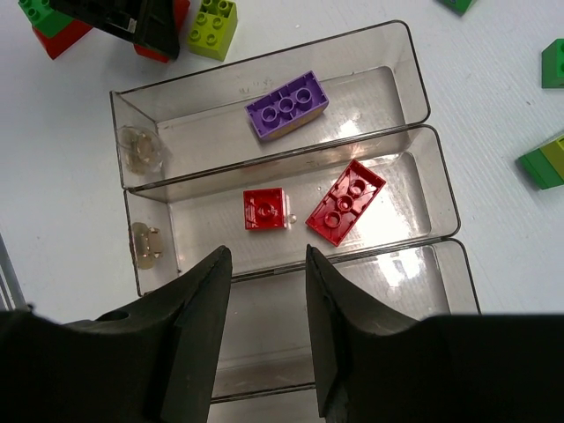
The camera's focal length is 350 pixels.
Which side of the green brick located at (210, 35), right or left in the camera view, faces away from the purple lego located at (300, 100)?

left

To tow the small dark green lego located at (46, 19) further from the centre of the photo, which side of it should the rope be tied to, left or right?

left

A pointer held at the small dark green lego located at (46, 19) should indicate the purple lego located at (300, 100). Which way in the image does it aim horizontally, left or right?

right

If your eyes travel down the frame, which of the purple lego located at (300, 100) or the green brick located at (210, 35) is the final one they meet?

the purple lego

